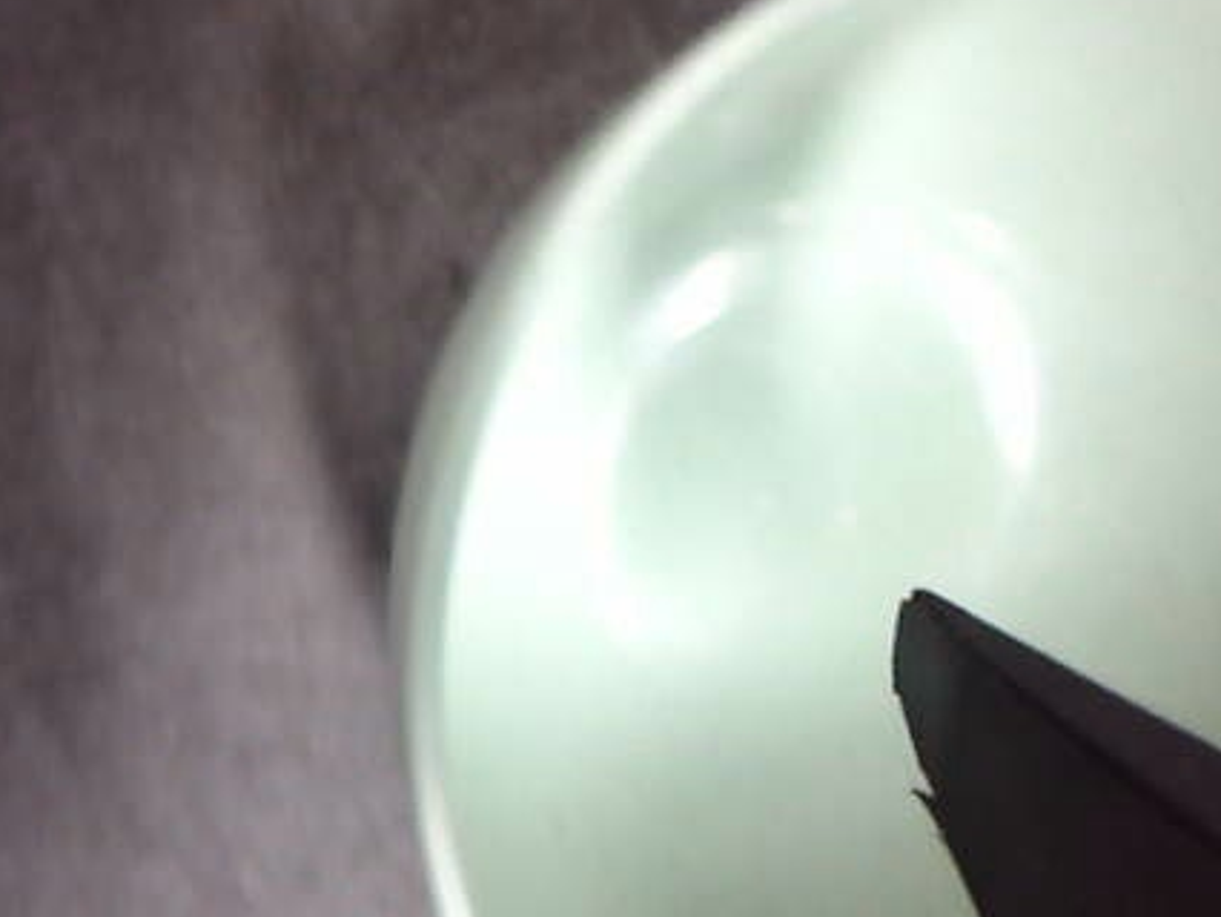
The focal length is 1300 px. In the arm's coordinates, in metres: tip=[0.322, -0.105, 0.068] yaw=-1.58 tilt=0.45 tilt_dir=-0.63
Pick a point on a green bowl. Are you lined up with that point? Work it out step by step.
Green bowl: at (924, 290)
Spot straight below the gripper: (430, 635)
Error right in the picture ≈ 0.082 m
Error up in the picture ≈ 0.034 m
Picture right, in the arm's axes = (cos(yaw), sin(yaw)) = (cos(-1.58), sin(-1.58)) = (-0.009, -1.000)
Picture up, in the arm's axes = (-sin(yaw), cos(yaw)) = (1.000, -0.009)
Move = error right × picture right + error up × picture up = 0.082 × (-0.009, -1.000) + 0.034 × (1.000, -0.009) = (0.033, -0.082) m
New position = tip + move = (0.322, -0.105) + (0.033, -0.082) = (0.355, -0.187) m
Length of the move = √(0.033² + (-0.082)²) = 0.088 m
Lined up (within 0.02 m)? 0.088 ≥ 0.02, so no
